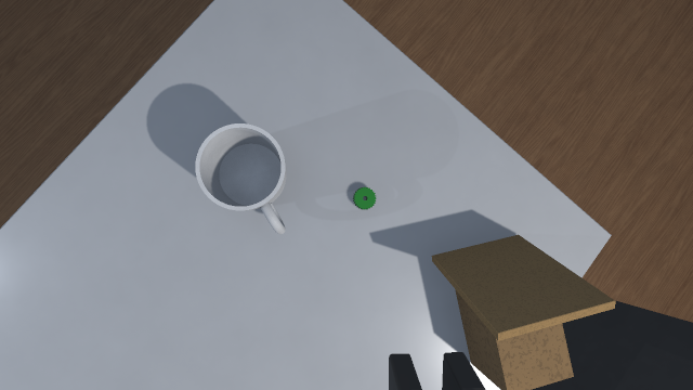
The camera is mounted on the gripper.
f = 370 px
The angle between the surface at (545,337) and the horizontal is 0°.
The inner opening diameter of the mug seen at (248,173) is 7.4 cm.
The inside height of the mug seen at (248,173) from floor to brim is 7.7 cm.
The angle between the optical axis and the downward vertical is 8°.
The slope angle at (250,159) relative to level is 0°.
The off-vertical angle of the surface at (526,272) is 22°.
